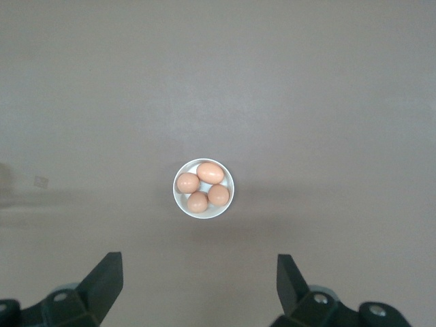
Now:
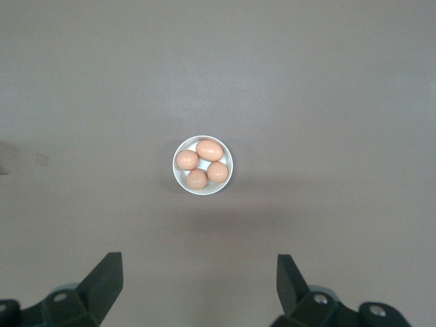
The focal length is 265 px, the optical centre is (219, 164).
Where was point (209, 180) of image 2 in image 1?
[210, 203]
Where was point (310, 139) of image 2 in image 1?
[311, 161]
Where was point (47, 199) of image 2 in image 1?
[45, 221]
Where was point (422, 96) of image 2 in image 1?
[423, 118]
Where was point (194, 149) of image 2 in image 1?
[195, 172]
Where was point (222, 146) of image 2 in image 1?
[223, 169]
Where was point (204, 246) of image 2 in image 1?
[205, 269]
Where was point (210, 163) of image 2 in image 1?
[211, 185]
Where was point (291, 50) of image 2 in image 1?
[292, 72]
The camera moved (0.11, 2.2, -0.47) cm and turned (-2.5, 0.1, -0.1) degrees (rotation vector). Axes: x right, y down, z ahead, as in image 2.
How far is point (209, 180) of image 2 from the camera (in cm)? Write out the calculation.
Match in image 1: (210, 203)
Lens distortion: small
Without the rotation = (210, 203) rotated by (2.5, -0.1, 0.1) degrees = (210, 191)
Disparity in y = 191 - 180 = 11 px
Pixels from centre = 191 - 164 = 27 px
Depth = (focal length · move down - pixels from centre · move ahead) / disparity = (265 · 2.2 - 27 · (-0.47)) / 11 = (583 - (-12.69)) / 11 = 595.69 / 11 = 54.2 cm
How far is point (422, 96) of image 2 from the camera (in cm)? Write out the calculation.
Match in image 1: (423, 118)
Lens distortion: small
Without the rotation = (423, 118) rotated by (2.5, -0.1, 0.1) degrees = (424, 106)
Disparity in y = 106 - 96 = 10 px
Pixels from centre = 106 - 164 = -58 px
Depth = (focal length · move down - pixels from centre · move ahead) / disparity = (265 · 2.2 - (-58) · (-0.47)) / 10 = (583 - 27.26) / 10 = 555.74 / 10 = 55.6 cm
